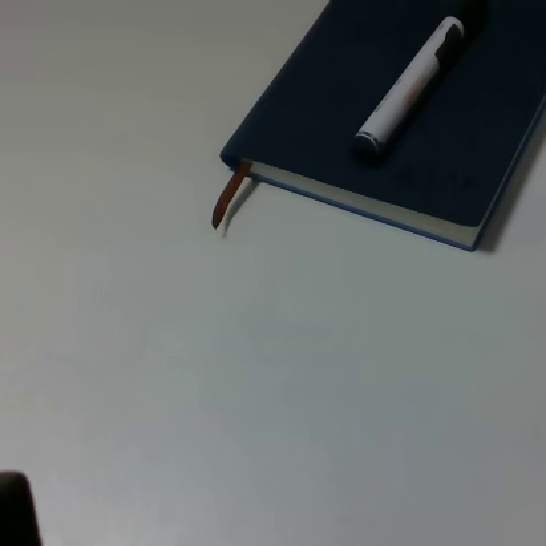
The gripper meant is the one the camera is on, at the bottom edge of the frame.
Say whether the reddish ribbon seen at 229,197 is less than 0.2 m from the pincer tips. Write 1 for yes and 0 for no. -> 0
